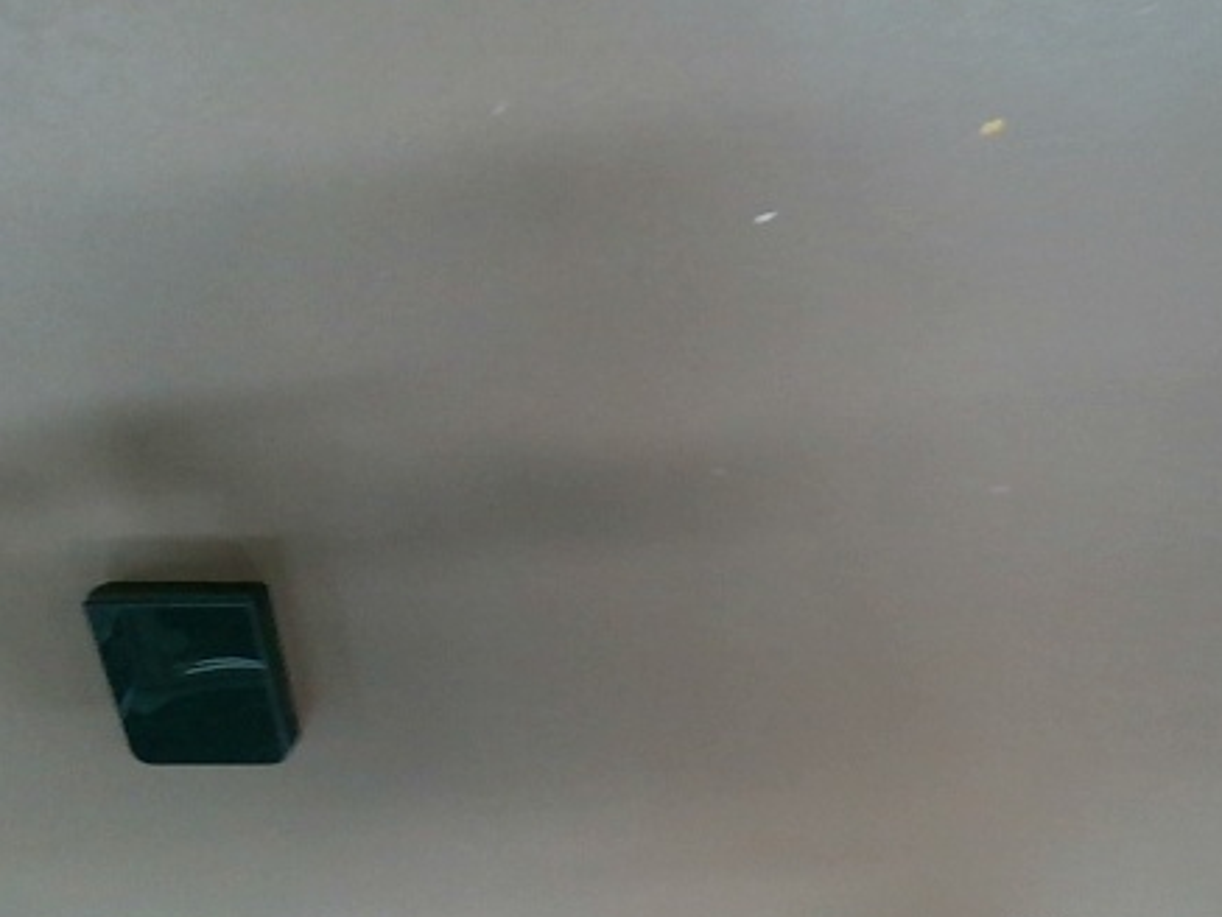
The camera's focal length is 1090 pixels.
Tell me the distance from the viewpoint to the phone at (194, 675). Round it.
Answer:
45 centimetres
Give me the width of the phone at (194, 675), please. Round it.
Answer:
7 centimetres
